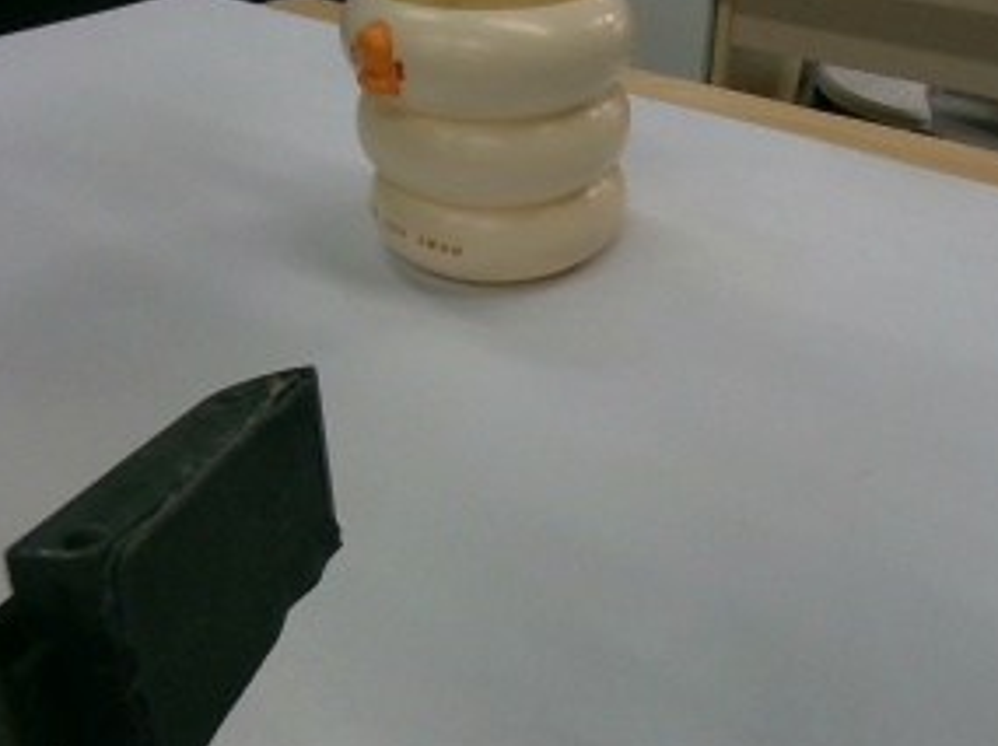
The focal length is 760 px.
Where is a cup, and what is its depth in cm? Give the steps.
Location: (491, 117)
Edges: (358, 119), (628, 119)
Size in pixels = 628 - 358 = 270 px
Real size ≈ 9.6 cm
Depth = focal length × real size / size in pixels = 760 × 9.6 / 270 = 27.0 cm
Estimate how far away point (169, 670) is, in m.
0.06
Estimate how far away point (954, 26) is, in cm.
127.5
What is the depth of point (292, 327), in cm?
27.0
